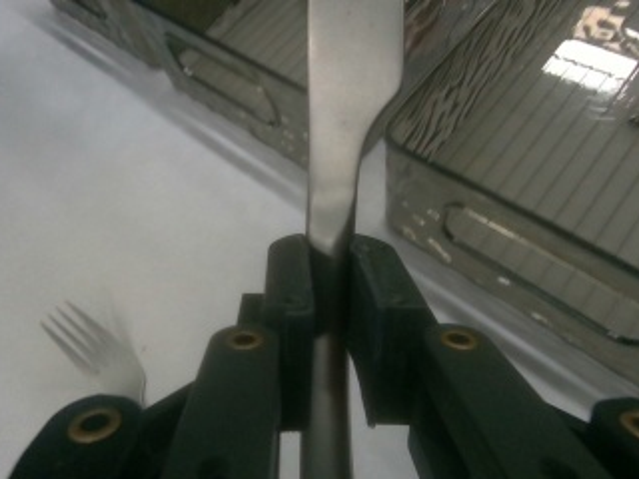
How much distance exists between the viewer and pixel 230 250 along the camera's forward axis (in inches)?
9.62

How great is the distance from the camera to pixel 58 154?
0.29 metres

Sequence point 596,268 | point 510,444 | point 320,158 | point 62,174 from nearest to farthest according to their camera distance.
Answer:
point 510,444, point 320,158, point 596,268, point 62,174

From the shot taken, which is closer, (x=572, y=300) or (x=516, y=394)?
(x=516, y=394)

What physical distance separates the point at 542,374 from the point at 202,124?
239 mm

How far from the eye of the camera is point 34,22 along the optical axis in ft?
1.16

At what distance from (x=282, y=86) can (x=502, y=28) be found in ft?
0.38

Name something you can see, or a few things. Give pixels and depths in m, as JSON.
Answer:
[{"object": "knife", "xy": [336, 162], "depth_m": 0.083}]

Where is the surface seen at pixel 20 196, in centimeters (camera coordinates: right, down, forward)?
(-20.2, -2.9, 27.8)

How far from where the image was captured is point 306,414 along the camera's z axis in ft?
0.24

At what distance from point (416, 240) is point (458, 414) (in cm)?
17.2

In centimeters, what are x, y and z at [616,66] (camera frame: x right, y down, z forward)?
(17.3, -10.1, 26.6)

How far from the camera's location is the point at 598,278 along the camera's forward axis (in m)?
0.15

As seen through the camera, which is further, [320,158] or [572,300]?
[572,300]

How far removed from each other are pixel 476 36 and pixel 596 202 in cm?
10.8

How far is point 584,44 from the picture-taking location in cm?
27.5

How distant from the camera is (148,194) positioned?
10.51 inches

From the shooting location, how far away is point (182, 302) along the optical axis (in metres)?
0.23
